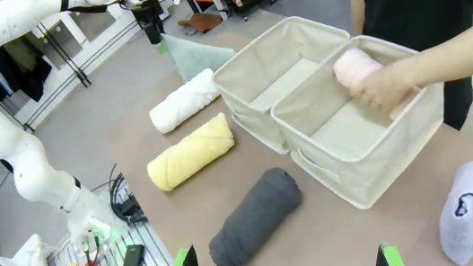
**I need the length of the dark grey roll at (275,196). Use m.**
0.21

